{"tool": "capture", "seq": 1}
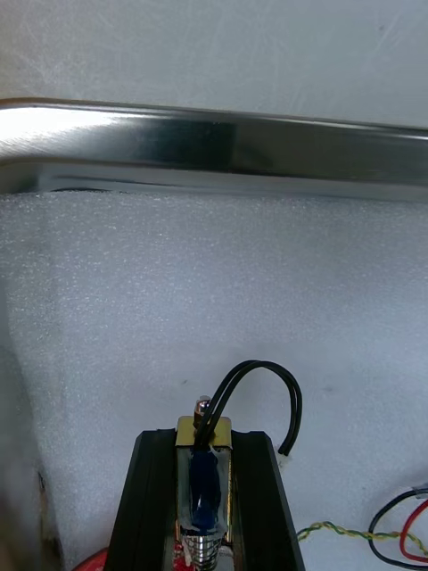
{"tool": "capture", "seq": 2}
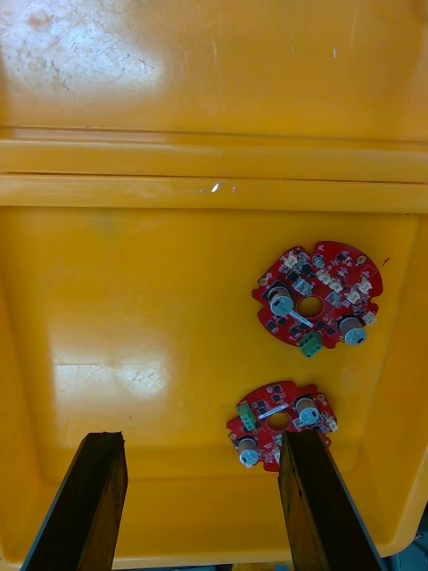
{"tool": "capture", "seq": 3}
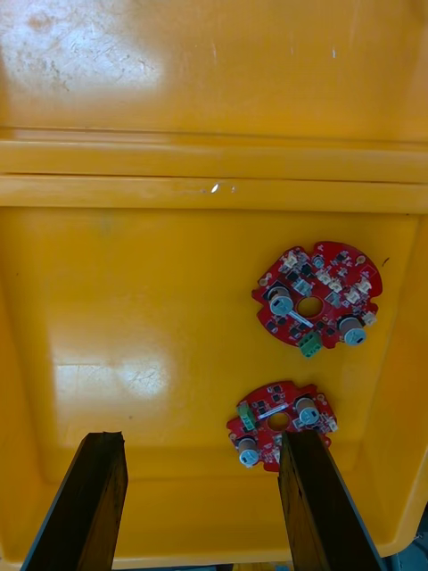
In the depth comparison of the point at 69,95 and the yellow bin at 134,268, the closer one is the point at 69,95.
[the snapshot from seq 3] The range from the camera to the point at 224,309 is 267 mm.
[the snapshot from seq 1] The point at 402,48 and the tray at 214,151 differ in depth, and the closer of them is the tray at 214,151.
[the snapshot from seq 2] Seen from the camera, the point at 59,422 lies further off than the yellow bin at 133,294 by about 44 mm.
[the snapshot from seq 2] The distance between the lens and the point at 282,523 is 305 mm.
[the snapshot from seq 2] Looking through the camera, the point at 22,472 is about 292 mm away.
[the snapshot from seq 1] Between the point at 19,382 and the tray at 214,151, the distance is 96 mm.
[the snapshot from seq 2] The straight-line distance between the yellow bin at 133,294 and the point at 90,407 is 115 mm.
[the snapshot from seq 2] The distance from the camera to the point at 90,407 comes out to 297 mm.
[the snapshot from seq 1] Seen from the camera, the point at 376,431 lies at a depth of 137 mm.
